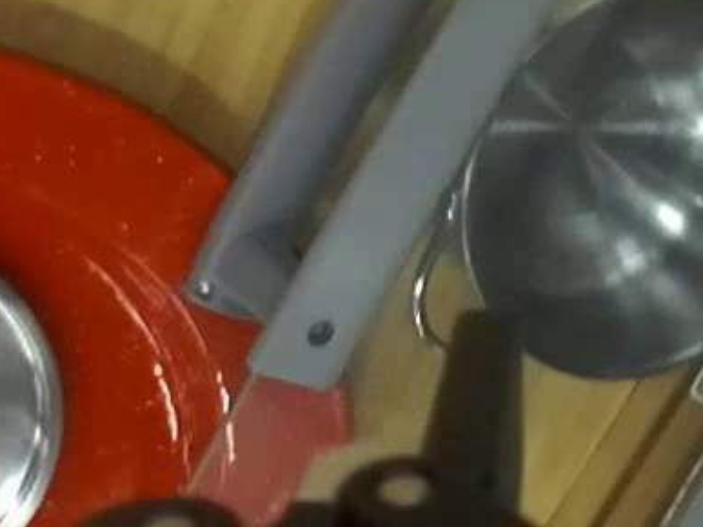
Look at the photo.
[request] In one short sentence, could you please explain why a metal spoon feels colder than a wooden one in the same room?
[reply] Metal conducts heat away from your hand faster than wood does.
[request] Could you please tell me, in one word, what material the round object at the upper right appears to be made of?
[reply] Metal
[request] So how far away from us is the steel pot at [653, 177] in this picture? Tell me briefly.
[reply] Roughly 408 millimeters from the viewpoint.
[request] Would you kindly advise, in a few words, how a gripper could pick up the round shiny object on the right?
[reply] Grip its wire loop handle.
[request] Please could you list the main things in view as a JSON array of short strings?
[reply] ["red plate-like object", "shiny round metal bowl or pan", "grey handle with a rivet", "second grey handle-like bar", "round metal object at the left edge", "dark gripper parts", "wooden surface"]
